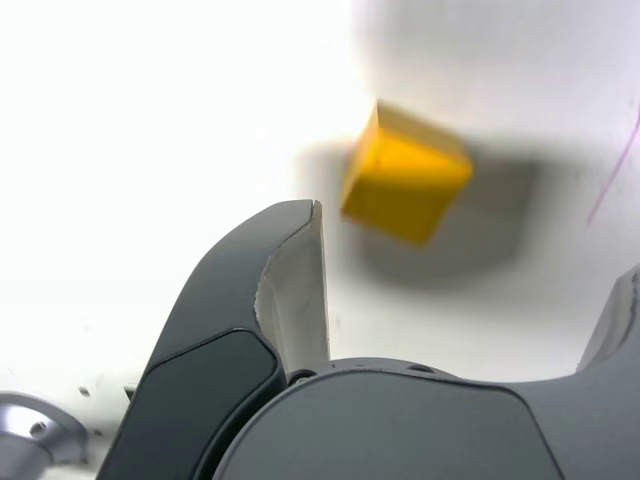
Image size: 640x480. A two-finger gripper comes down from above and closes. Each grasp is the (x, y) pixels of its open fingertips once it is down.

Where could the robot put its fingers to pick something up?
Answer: [[336, 202], [476, 124]]

